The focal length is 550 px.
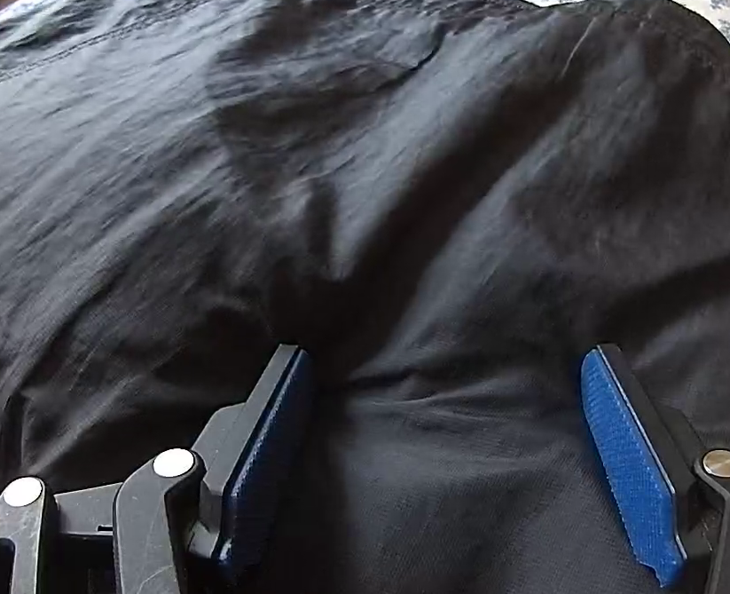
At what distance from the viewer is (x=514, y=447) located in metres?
0.115

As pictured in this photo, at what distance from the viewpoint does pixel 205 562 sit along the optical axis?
69 mm

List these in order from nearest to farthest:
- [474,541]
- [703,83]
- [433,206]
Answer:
[474,541] → [433,206] → [703,83]

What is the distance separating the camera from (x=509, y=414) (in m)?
0.121

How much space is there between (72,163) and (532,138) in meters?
0.151

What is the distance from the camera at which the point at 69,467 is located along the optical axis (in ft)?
0.344

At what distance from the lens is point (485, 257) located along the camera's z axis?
0.448 ft

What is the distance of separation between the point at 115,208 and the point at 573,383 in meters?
0.130

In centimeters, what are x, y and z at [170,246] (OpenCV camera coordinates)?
(-4.9, -1.1, 13.2)

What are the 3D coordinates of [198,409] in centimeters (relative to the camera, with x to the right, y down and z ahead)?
(-3.8, 2.6, 11.9)

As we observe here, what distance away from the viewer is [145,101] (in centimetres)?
18.1

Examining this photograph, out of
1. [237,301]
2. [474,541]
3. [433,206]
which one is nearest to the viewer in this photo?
[474,541]

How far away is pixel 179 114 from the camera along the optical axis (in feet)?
0.559

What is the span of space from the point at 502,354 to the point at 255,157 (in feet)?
0.298

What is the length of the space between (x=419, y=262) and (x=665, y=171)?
8.7 cm

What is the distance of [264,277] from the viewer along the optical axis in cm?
13.1

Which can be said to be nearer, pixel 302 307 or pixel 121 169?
pixel 302 307

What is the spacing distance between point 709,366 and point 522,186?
2.87 inches

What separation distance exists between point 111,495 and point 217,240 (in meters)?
0.073

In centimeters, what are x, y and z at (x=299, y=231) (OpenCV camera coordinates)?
(-1.7, -1.6, 13.9)

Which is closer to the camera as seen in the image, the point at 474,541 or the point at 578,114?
the point at 474,541

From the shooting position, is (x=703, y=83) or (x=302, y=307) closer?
(x=302, y=307)

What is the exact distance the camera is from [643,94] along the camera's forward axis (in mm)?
165
